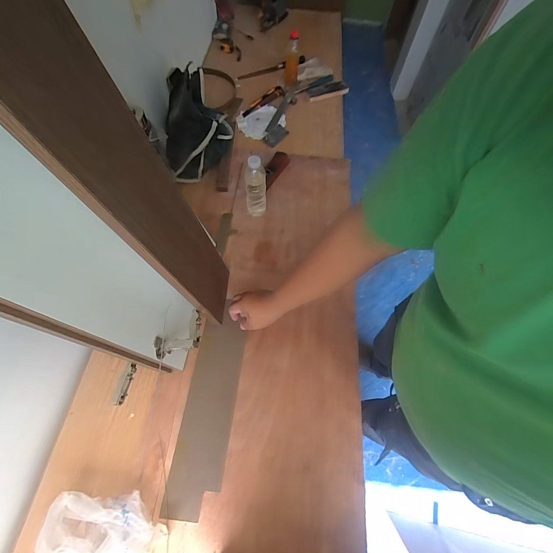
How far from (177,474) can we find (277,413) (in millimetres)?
223

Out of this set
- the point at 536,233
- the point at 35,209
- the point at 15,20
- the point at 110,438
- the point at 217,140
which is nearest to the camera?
the point at 536,233

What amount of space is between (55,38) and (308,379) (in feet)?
2.188

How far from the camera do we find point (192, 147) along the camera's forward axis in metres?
0.921

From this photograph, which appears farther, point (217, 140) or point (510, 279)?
point (217, 140)

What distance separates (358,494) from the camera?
56.1 cm

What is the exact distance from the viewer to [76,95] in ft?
0.994

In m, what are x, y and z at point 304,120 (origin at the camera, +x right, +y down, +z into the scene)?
(0.103, -0.574, 1.060)

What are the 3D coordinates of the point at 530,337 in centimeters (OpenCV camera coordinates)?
(16.3, 4.0, 18.5)

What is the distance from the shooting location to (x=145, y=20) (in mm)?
769

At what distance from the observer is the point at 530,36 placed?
166 millimetres

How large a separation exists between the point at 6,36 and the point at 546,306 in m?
0.447

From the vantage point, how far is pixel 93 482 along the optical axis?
55.4 centimetres

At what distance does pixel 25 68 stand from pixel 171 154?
787 mm

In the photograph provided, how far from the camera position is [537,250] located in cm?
17.1

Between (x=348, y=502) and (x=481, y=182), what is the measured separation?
0.615 m

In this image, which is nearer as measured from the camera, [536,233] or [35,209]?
[536,233]

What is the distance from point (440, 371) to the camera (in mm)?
294

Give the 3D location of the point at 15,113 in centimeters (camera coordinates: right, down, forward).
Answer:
(-21.9, -13.7, 24.2)

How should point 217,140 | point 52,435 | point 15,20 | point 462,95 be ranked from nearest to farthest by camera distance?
point 462,95
point 15,20
point 52,435
point 217,140

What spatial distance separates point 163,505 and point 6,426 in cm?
44.8

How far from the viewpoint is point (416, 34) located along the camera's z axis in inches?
68.33
